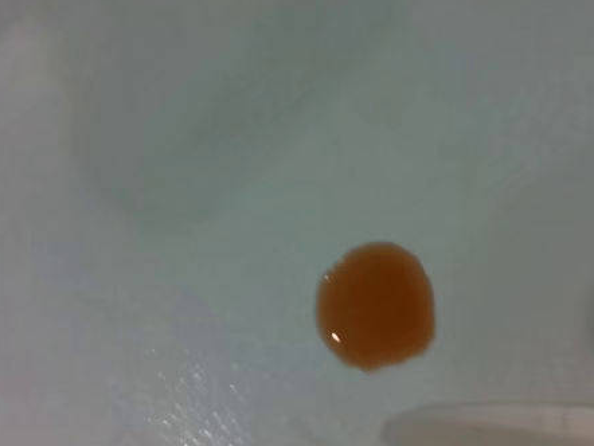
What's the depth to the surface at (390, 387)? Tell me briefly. Maybe 217 mm.
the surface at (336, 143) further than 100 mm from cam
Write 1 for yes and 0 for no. 1
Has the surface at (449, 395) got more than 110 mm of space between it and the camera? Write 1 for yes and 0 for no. 1
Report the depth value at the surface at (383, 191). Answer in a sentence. The depth is 227 mm.
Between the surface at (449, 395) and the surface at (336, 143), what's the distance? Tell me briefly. Just about 76 mm.
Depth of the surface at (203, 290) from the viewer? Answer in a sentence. I'd say 228 mm.
